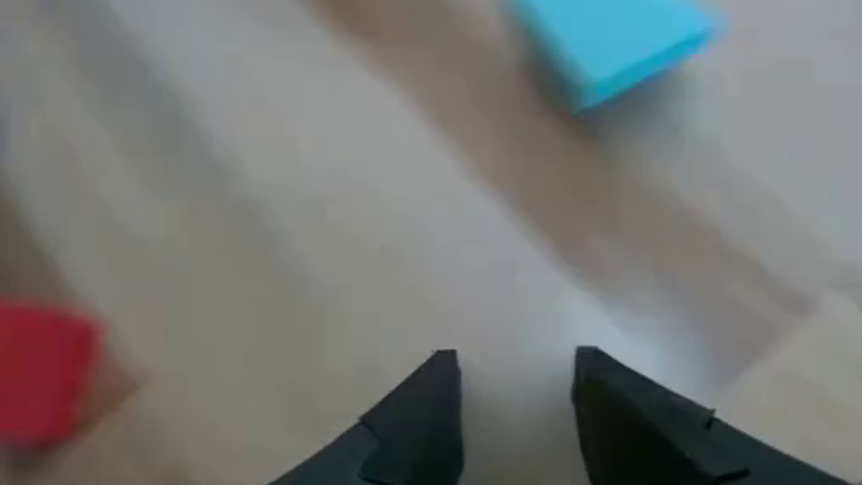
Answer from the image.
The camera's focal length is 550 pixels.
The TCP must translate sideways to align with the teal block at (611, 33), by 0.7 in right.
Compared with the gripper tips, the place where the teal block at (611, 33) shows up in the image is higher.
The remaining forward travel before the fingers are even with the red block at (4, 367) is 0.5 in.
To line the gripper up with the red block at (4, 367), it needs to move 4.5 in left.
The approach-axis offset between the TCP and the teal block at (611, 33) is 1.0 in.
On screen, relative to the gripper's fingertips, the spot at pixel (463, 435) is lower.
